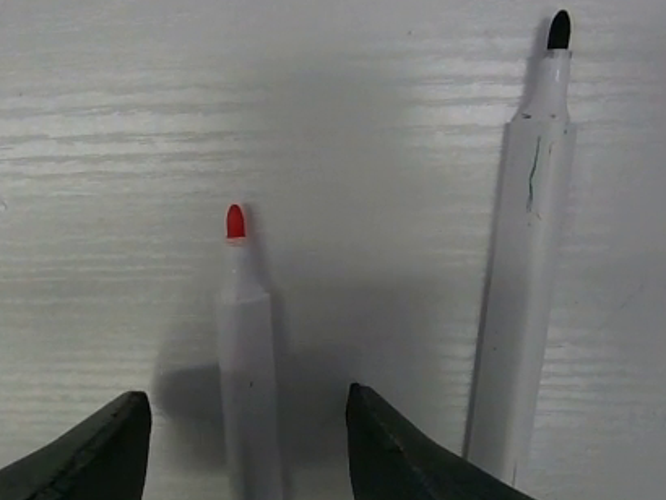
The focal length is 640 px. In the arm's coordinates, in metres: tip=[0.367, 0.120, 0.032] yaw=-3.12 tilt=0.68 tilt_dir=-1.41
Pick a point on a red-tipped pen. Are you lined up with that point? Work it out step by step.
Red-tipped pen: at (252, 416)
Going straight down, the gripper lands at: (247, 402)
Gap right in the image ≈ 0.001 m
Gap up in the image ≈ -0.003 m
Image right, in the arm's axes = (cos(yaw), sin(yaw)) = (cos(-3.12), sin(-3.12)) = (-1.000, -0.022)
Image up, in the arm's axes = (-sin(yaw), cos(yaw)) = (0.022, -1.000)
Move = gap right · image right + gap up · image up = 0.001 · (-1.000, -0.022) + (-0.003) · (0.022, -1.000) = (-0.001, 0.003) m
Goal = tip + move = (0.367, 0.120) + (-0.001, 0.003) = (0.366, 0.123) m
Distance to move = √((-0.001)² + 0.003²) = 0.003 m
Lined up (within 0.02 m)? 0.003 < 0.02, so yes
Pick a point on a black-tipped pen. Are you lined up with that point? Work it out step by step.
Black-tipped pen: at (525, 252)
Going straight down, the gripper lands at: (247, 402)
Gap right in the image ≈ 0.062 m
Gap up in the image ≈ 0.036 m
Image right, in the arm's axes = (cos(yaw), sin(yaw)) = (cos(-3.12), sin(-3.12)) = (-1.000, -0.022)
Image up, in the arm's axes = (-sin(yaw), cos(yaw)) = (0.022, -1.000)
Move = gap right · image right + gap up · image up = 0.062 · (-1.000, -0.022) + 0.036 · (0.022, -1.000) = (-0.061, -0.037) m
Goal = tip + move = (0.367, 0.120) + (-0.061, -0.037) = (0.306, 0.083) m
Distance to move = √((-0.061)² + (-0.037)²) = 0.071 m
Lined up (within 0.02 m)? 0.071 ≥ 0.02, so no
